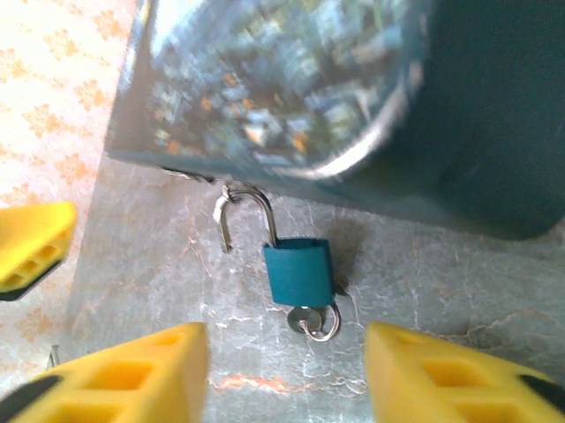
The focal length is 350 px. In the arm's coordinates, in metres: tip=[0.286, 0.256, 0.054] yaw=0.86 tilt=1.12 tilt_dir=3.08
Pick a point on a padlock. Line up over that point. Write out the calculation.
Padlock: pixel (298, 271)
Spot straight below the gripper: (378, 337)
Gap right in the image ≈ -0.014 m
Gap up in the image ≈ 0.021 m
Image right, in the arm's axes = (cos(yaw), sin(yaw)) = (cos(0.86), sin(0.86)) = (0.652, 0.758)
Image up, in the arm's axes = (-sin(yaw), cos(yaw)) = (-0.758, 0.652)
Move = gap right × image right + gap up × image up = -0.014 × (0.652, 0.758) + 0.021 × (-0.758, 0.652) = (-0.025, 0.003) m
Target = tip + move = (0.286, 0.256) + (-0.025, 0.003) = (0.261, 0.259) m
Length of the move = √((-0.025)² + 0.003²) = 0.025 m
Lined up to begin with (within 0.02 m)? 0.025 ≥ 0.02, so no
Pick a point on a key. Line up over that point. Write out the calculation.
Key: pixel (311, 322)
Spot straight below the gripper: (378, 337)
Gap right in the image ≈ -0.032 m
Gap up in the image ≈ 0.005 m
Image right, in the arm's axes = (cos(yaw), sin(yaw)) = (cos(0.86), sin(0.86)) = (0.652, 0.758)
Image up, in the arm's axes = (-sin(yaw), cos(yaw)) = (-0.758, 0.652)
Move = gap right × image right + gap up × image up = -0.032 × (0.652, 0.758) + 0.005 × (-0.758, 0.652) = (-0.025, -0.021) m
Target = tip + move = (0.286, 0.256) + (-0.025, -0.021) = (0.261, 0.235) m
Length of the move = √((-0.025)² + (-0.021)²) = 0.033 m
Lined up to begin with (within 0.02 m)? 0.033 ≥ 0.02, so no
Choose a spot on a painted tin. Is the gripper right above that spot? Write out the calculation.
Painted tin: pixel (290, 80)
Spot straight below the gripper: (378, 337)
Gap right in the image ≈ 0.044 m (measured parallel to the ground, though from here the point appears left of the landing spot)
Gap up in the image ≈ 0.038 m
Image right, in the arm's axes = (cos(yaw), sin(yaw)) = (cos(0.86), sin(0.86)) = (0.652, 0.758)
Image up, in the arm's axes = (-sin(yaw), cos(yaw)) = (-0.758, 0.652)
Move = gap right × image right + gap up × image up = 0.044 × (0.652, 0.758) + 0.038 × (-0.758, 0.652) = (0.000, 0.058) m
Target = tip + move = (0.286, 0.256) + (0.000, 0.058) = (0.286, 0.314) m
Length of the move = √(0.000² + 0.058²) = 0.058 m
Lined up (within 0.02 m)? 0.058 ≥ 0.02, so no
